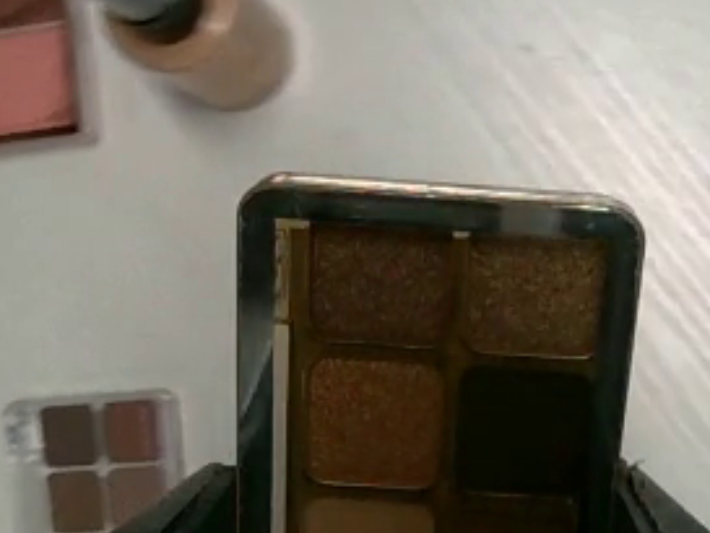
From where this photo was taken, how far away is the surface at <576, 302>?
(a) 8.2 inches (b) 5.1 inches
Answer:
b
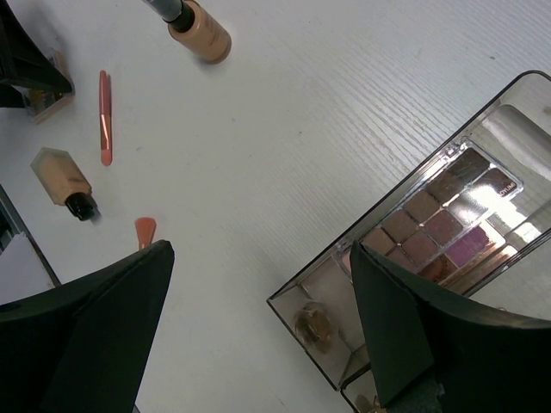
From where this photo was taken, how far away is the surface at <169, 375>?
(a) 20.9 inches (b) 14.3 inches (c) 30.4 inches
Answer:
b
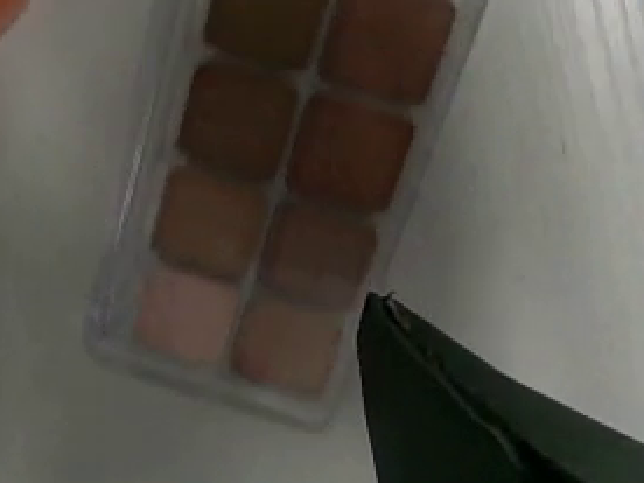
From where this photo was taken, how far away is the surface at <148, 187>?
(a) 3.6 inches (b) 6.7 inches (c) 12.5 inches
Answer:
b
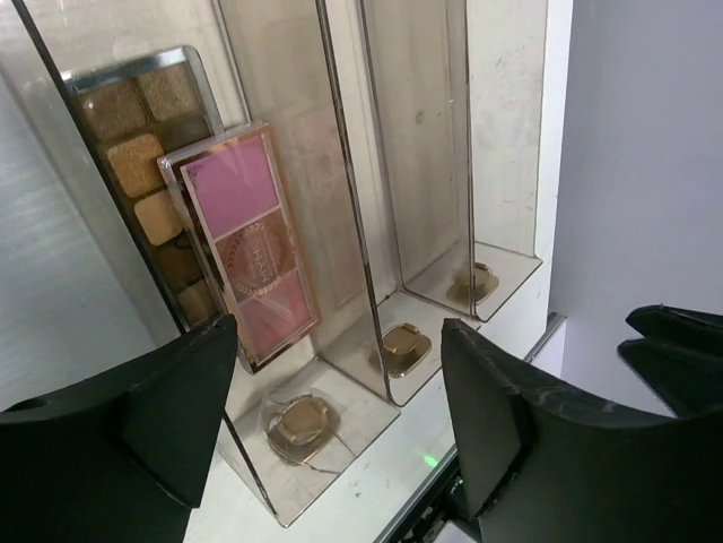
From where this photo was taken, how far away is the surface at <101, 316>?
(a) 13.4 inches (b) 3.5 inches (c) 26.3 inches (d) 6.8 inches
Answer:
d
